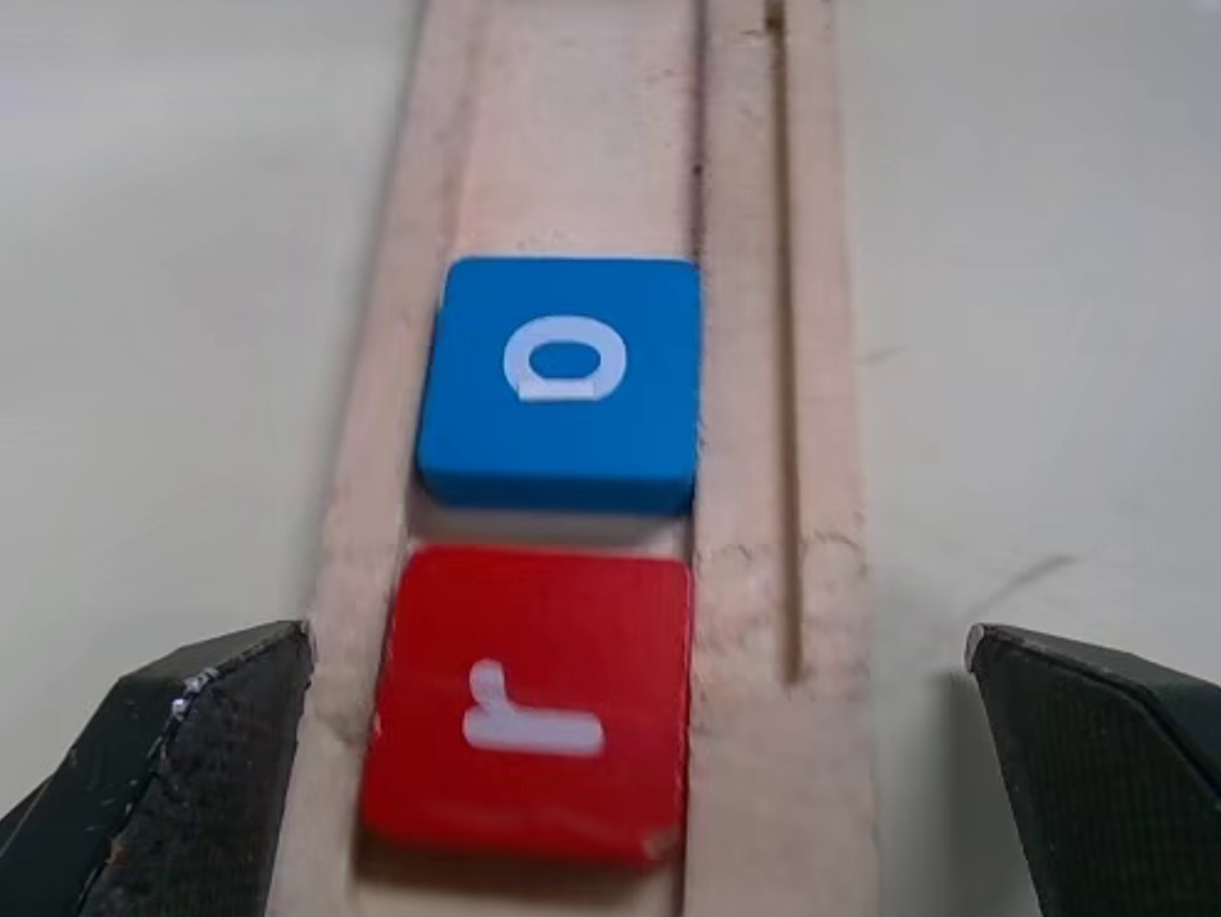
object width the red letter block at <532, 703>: 3.1 centimeters.
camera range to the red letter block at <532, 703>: 9.7 centimeters.
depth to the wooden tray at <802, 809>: 9.6 centimeters.
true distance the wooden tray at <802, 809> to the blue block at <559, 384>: 5.3 centimeters.
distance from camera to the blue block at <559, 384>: 11.2 centimeters.
